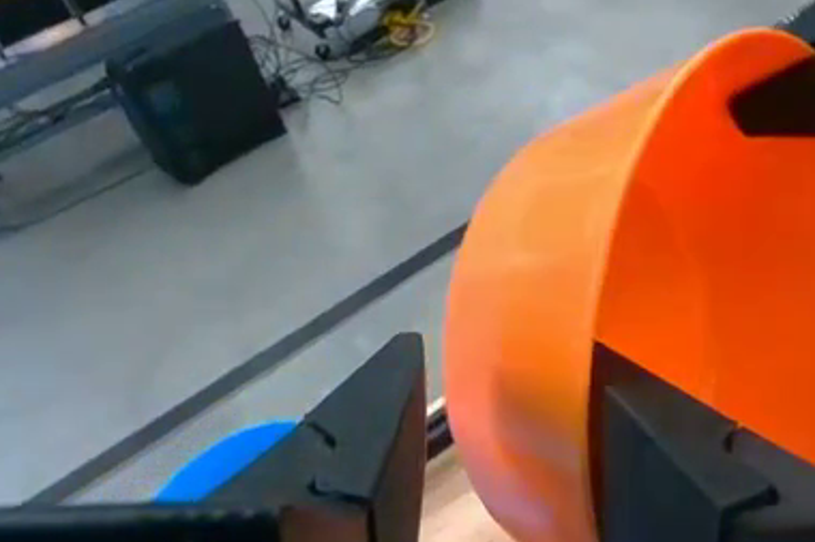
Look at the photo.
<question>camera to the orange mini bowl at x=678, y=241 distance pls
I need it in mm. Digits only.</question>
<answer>172</answer>
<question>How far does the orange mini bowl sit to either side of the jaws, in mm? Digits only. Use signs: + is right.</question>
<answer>49</answer>
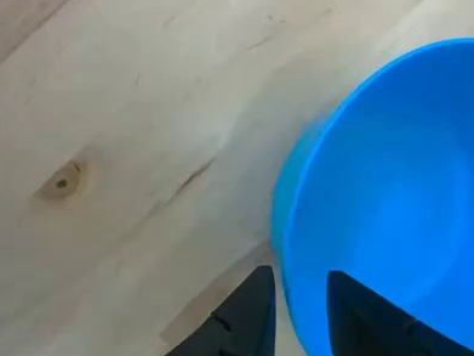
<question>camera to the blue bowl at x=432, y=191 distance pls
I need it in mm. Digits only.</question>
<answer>167</answer>
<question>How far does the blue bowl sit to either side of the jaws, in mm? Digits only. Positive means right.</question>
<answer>59</answer>
